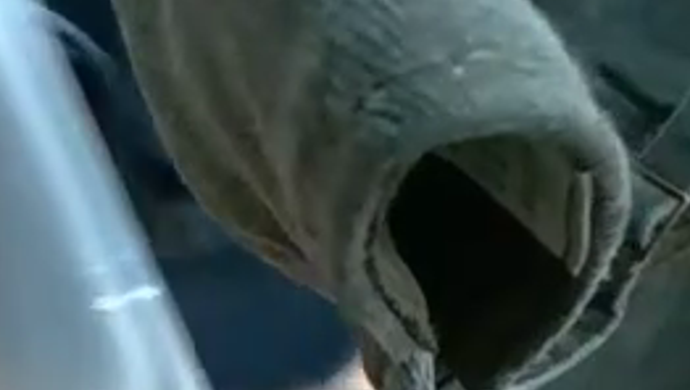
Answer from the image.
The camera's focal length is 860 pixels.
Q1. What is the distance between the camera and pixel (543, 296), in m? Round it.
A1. Looks like 0.10 m.

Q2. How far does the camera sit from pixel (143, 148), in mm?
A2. I'd estimate 343 mm.

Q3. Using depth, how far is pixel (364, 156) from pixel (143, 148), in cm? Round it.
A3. Best guess: 27 cm.

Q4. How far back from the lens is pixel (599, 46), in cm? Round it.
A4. 15 cm from the camera.

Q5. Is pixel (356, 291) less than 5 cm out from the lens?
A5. No

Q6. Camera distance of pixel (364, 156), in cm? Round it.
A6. About 8 cm.

